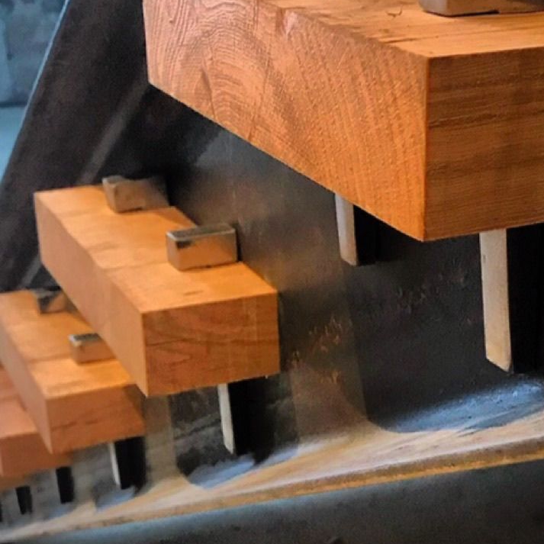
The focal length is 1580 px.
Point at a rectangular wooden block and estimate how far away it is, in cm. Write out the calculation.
Pixel: (156, 294)
Endpoints: (35, 207), (268, 373)
Span in pixels = √((268 - 35)² + (373 - 207)²) = 286 px
True span ≈ 29.0 cm
Distance from the camera = focal length × true span / span in pixels = 1580 × 29.0 / 286 = 160.2 cm
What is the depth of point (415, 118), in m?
0.988
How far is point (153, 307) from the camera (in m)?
1.533
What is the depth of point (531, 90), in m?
0.999
